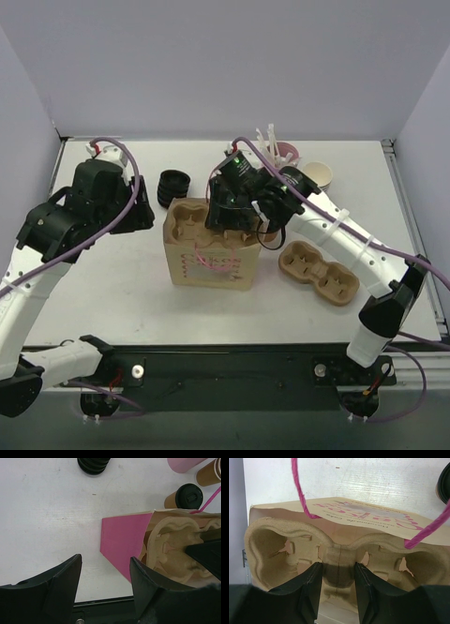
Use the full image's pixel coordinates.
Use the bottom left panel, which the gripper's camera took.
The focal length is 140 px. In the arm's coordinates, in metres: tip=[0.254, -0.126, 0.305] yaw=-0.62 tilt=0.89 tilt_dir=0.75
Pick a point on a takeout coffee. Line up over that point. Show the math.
Takeout coffee: pixel (188, 495)
Where the gripper would land: (86, 546)
Error right in the picture ≈ 0.280 m
Error up in the picture ≈ 0.151 m
Picture right, in the arm's axes = (cos(yaw), sin(yaw)) = (cos(-0.62), sin(-0.62)) = (0.814, -0.581)
Picture up, in the arm's axes = (-sin(yaw), cos(yaw)) = (0.581, 0.814)
Move = error right × picture right + error up × picture up = 0.280 × (0.814, -0.581) + 0.151 × (0.581, 0.814) = (0.316, -0.040) m
New position = tip + move = (0.254, -0.126) + (0.316, -0.040) = (0.570, -0.166) m
Distance to move = √(0.316² + (-0.040)²) = 0.319 m
Lined up to begin with (within 0.02 m)? 0.319 ≥ 0.02, so no
